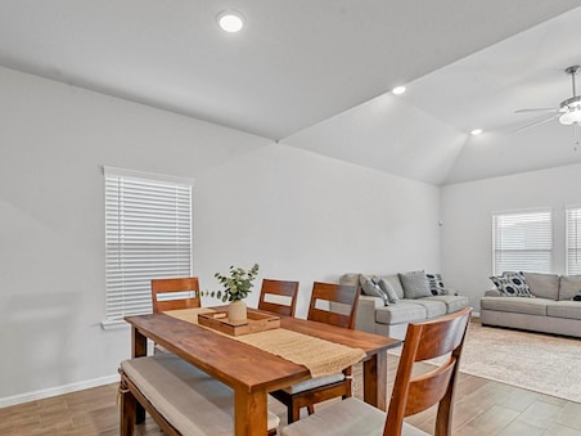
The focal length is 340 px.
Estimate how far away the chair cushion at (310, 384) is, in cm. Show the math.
Edge pixels: (284, 391), (344, 375)
Real size ≈ 35.3 cm
Size in pixels = √((344 - 284)² + (391 - 375)²) = 62 px
Distance from the camera = focal length × real size / size in pixels = 340 × 35.3 / 62 = 193.6 cm
